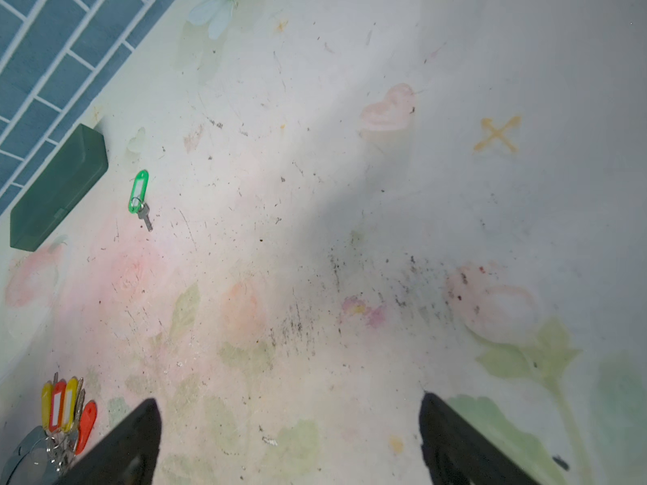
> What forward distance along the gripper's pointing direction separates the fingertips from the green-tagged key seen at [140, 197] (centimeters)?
Roughly 24.3cm.
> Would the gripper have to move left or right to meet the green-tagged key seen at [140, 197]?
For the green-tagged key seen at [140, 197], it's left.
